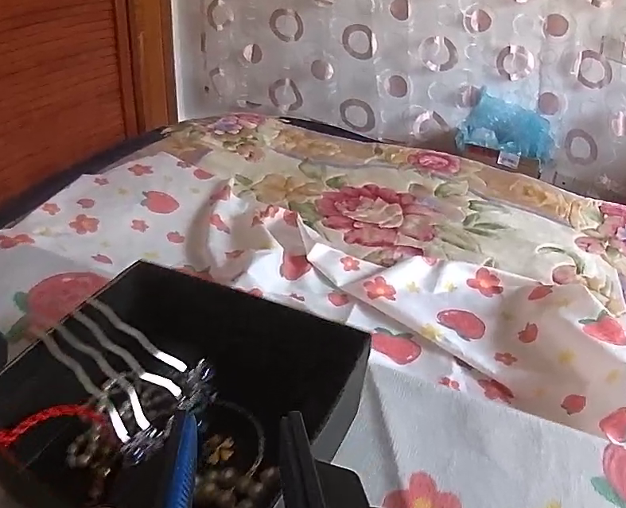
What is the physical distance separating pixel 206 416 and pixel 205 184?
0.88 m

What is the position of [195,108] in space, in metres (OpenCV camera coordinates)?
(-0.549, -0.715, 2.261)

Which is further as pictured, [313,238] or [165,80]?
[165,80]

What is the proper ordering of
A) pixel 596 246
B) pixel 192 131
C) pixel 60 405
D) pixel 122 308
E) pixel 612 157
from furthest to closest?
pixel 612 157 > pixel 192 131 > pixel 596 246 > pixel 122 308 > pixel 60 405

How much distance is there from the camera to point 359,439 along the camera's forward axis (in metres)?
0.22

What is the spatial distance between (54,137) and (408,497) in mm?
1122

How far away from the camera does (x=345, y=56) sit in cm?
191.4

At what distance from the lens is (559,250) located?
966 mm

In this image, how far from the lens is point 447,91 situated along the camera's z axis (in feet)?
6.06

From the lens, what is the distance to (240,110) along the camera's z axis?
2.19m

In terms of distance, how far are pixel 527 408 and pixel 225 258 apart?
525 mm

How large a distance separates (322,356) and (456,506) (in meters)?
0.09

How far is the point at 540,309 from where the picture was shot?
2.313ft

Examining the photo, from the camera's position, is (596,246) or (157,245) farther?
(596,246)

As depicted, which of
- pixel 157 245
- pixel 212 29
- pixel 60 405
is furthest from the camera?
pixel 212 29

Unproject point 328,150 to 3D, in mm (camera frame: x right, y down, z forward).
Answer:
(45, -278, 1303)

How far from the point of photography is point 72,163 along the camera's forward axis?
43.46 inches

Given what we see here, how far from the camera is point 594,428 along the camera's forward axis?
458 mm

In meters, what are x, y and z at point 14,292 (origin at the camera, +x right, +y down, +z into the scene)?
(-0.213, 0.024, 0.305)

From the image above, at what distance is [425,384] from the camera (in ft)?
0.84

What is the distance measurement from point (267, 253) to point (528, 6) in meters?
1.52

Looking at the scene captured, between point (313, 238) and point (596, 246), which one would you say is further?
point (596, 246)

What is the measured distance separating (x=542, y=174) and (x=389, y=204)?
1.00 meters
